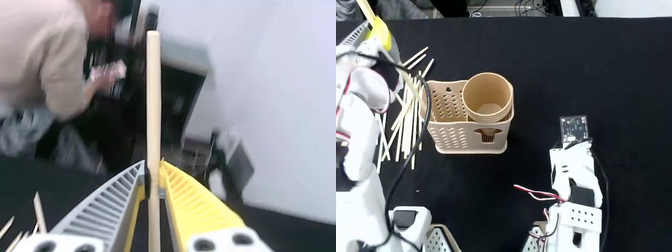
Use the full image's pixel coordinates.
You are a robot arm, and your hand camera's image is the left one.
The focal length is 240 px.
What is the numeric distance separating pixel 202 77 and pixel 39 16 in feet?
3.796

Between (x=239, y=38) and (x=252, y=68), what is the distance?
21.6 cm

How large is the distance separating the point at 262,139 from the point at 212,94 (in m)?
0.568

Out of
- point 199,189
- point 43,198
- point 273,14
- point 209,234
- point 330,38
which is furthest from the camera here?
point 273,14

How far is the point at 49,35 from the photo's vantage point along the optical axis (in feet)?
2.080

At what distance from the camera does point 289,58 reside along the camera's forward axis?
116.8cm

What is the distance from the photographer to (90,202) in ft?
0.302

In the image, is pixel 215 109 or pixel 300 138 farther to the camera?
pixel 215 109

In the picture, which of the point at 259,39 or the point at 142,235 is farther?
the point at 259,39

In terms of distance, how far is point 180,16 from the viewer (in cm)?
160.9

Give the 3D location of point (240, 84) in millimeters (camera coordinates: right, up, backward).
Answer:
(499, 284, -1630)

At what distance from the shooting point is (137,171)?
11.9 cm

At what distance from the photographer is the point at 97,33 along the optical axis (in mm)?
814

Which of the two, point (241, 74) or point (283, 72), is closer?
point (283, 72)

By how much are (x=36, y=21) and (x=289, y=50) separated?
110.0 cm

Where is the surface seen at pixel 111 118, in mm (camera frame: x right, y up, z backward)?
(-250, 35, -1060)

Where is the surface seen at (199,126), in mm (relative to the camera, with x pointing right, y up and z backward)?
(250, -1, -1827)

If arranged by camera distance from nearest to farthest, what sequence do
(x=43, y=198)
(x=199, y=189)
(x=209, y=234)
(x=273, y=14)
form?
(x=209, y=234)
(x=199, y=189)
(x=43, y=198)
(x=273, y=14)

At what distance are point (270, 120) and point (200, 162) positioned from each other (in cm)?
63.8

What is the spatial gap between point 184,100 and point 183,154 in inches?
15.52

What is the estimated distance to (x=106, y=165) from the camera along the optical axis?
1170 millimetres

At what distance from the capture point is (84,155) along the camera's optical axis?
0.951 meters

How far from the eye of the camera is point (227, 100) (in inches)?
66.79
